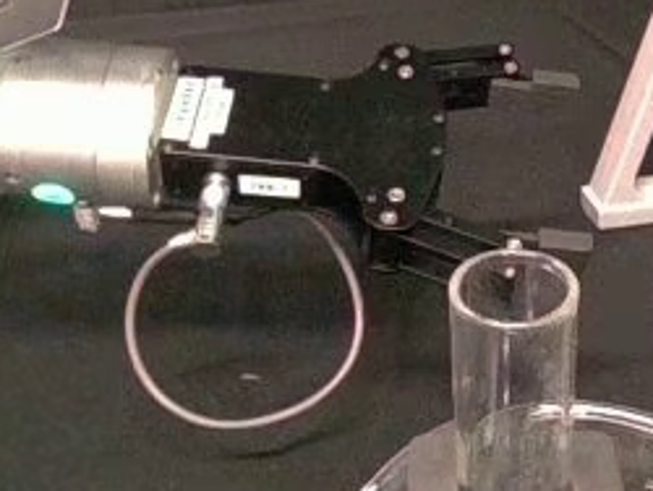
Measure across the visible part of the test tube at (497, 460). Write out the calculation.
Actual span ≈ 1.5 cm
Edge pixels: (458, 460), (568, 460)
Span in pixels = 568 − 458 = 110 px
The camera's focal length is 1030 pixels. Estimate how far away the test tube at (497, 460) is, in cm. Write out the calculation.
Depth = focal length × actual span ÷ span in pixels = 1030 × 1.5 ÷ 110 = 14.0 cm
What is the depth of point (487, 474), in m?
0.14
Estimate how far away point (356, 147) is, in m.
0.35
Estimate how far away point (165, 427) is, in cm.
38.8
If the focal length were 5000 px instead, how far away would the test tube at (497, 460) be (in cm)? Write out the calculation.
Depth = focal length × actual span ÷ span in pixels = 5000 × 1.5 ÷ 110 = 68.2 cm
